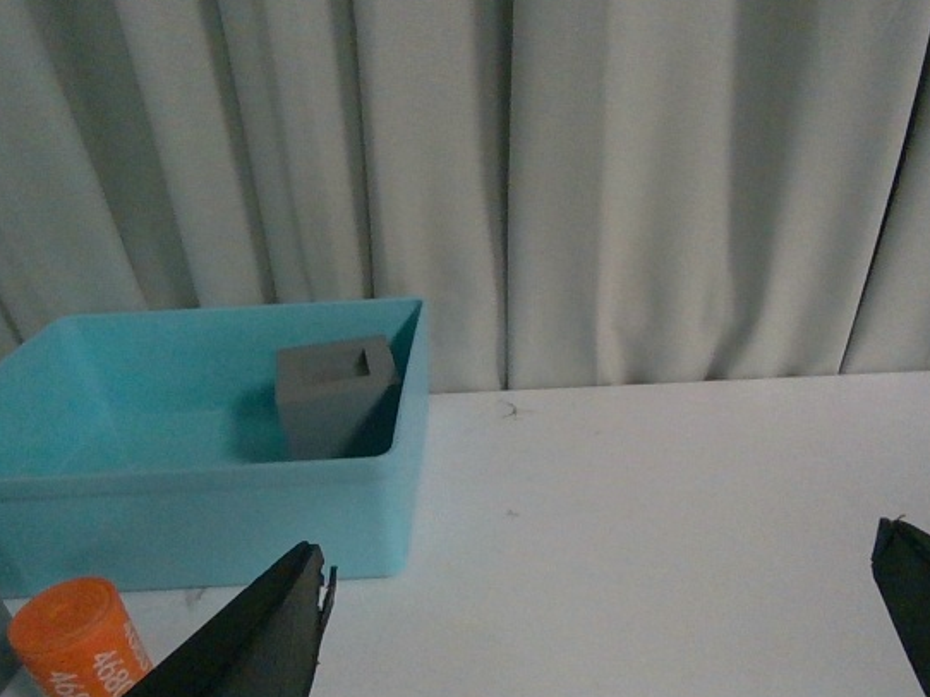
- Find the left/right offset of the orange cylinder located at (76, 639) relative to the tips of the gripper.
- left: 21.5cm
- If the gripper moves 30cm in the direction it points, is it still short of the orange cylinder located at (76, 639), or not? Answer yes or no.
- no
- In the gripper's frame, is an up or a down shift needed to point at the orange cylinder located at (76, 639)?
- down
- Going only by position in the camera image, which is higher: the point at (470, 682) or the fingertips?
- the fingertips
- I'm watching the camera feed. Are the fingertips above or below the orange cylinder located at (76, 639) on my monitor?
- above
